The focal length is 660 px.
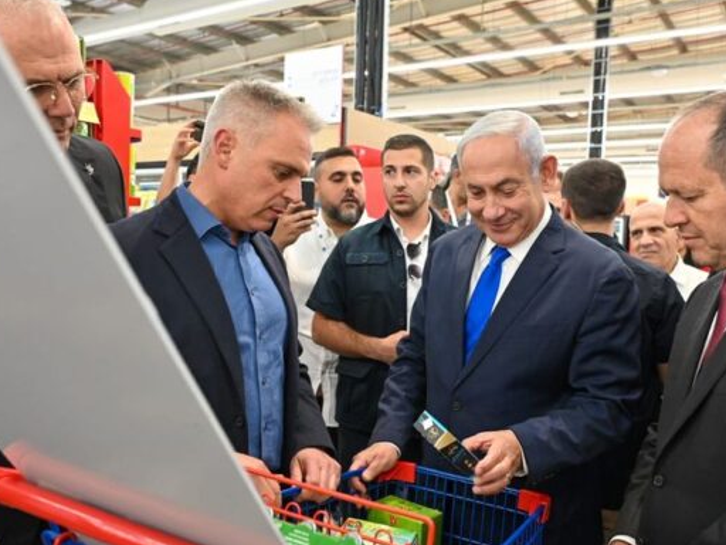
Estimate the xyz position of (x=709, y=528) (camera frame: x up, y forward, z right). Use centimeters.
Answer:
(-50, 125, 67)

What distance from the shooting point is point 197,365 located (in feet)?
4.76

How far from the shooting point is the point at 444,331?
1.89 metres

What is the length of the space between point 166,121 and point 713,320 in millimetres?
19323

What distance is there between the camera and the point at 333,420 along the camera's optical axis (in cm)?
324

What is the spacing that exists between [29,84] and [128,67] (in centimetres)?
1550

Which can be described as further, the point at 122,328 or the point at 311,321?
the point at 311,321

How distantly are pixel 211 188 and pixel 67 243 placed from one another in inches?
48.3

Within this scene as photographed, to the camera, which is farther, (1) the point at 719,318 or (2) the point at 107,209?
(2) the point at 107,209

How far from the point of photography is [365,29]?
19.7 feet

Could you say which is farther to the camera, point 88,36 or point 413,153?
point 88,36

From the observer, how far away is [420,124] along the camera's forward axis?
18.8 metres

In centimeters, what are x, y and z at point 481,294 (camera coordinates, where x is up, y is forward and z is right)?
(-6, 188, 34)

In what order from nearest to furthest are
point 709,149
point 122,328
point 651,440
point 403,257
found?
1. point 122,328
2. point 709,149
3. point 651,440
4. point 403,257

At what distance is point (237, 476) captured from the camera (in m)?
0.45

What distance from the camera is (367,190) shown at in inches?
204

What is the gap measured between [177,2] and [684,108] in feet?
26.7

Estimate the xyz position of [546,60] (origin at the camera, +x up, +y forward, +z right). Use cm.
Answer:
(440, 1372, 382)

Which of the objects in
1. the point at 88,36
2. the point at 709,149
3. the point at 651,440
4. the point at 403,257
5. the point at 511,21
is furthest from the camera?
the point at 511,21

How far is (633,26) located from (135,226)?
1204 cm

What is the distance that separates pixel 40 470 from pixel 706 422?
1.24 meters

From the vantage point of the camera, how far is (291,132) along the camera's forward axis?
163 centimetres

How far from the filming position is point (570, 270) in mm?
1757
